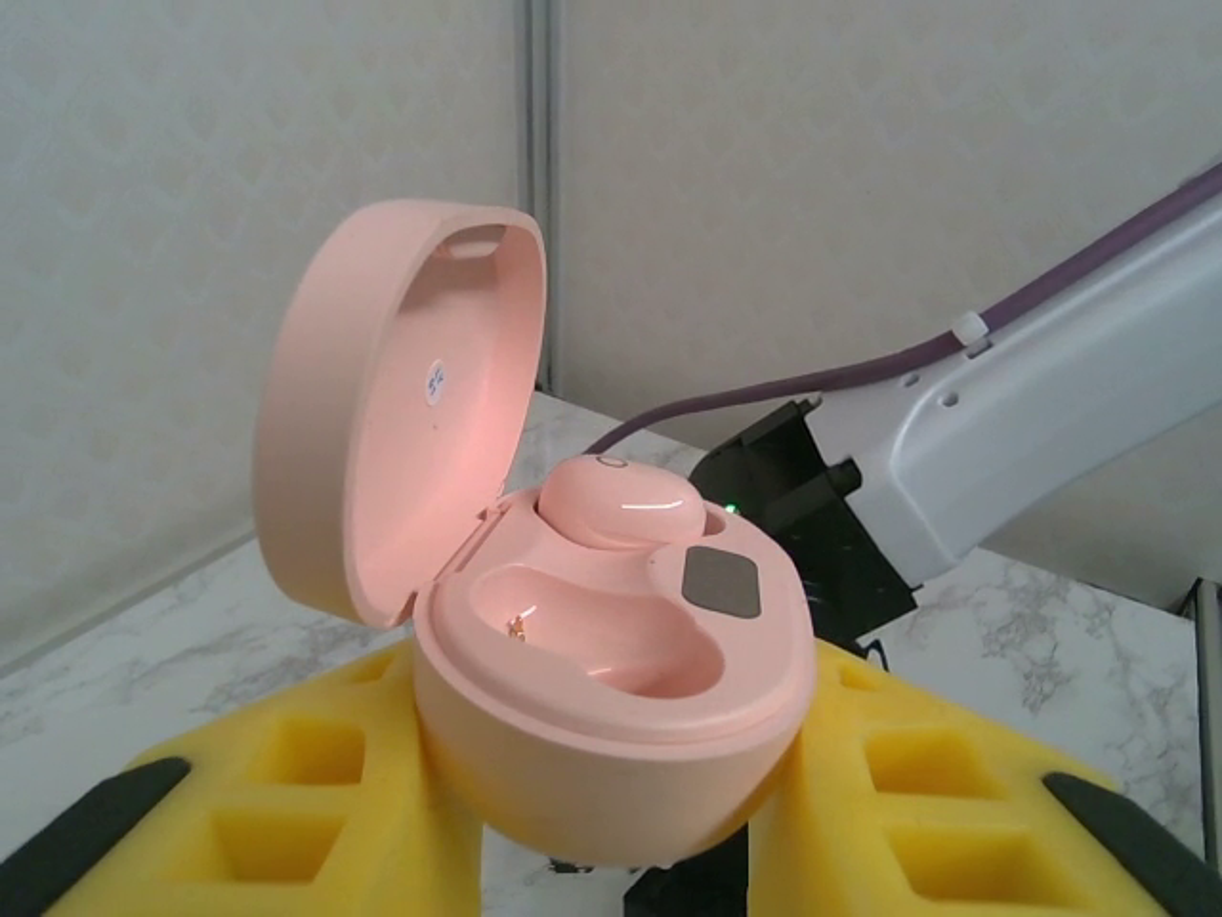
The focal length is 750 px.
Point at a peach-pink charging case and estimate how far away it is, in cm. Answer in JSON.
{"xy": [617, 736], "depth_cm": 6.3}
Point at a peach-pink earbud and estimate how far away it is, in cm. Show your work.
Pixel: (604, 501)
Endpoints: (541, 494), (704, 515)
Apparent size = √((704 - 541)² + (515 - 494)²) = 164 px
Actual size ≈ 2.1 cm
Distance = focal length × actual size / apparent size = 750 × 2.1 / 164 = 9.6 cm
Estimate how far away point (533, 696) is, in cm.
6.5
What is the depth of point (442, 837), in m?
0.073
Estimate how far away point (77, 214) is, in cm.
48.0
